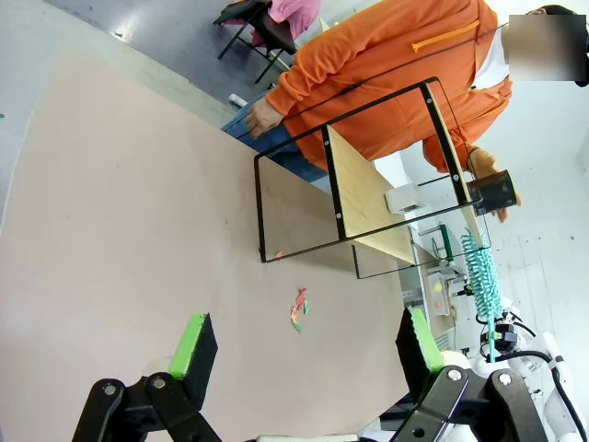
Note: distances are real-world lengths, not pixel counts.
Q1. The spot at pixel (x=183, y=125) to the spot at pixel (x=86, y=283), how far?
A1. 301 millimeters

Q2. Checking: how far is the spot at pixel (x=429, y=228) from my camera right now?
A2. 2752 millimeters

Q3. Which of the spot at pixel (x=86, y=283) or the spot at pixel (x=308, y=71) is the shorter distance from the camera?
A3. the spot at pixel (x=86, y=283)

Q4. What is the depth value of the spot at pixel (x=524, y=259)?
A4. 3315 millimeters

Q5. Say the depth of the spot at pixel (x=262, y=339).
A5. 507 millimeters

